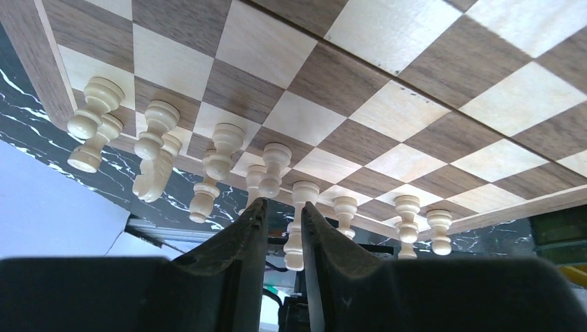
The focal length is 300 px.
| depth at pixel (367,155) | 0.16 meters |
| camera range to pixel (275,214) | 0.33 meters |
| pixel (554,210) depth (from camera) | 0.17 meters |
| estimated 3D distance, pixel (430,214) to pixel (286,131) | 0.12 meters |
| straight-line distance pixel (367,155) to pixel (506,211) | 0.11 meters |
| range offset pixel (506,211) behind pixel (286,131) | 0.04 meters |
| pixel (430,214) distance to camera | 0.20 meters |
| range pixel (365,136) to pixel (275,214) | 0.20 meters |
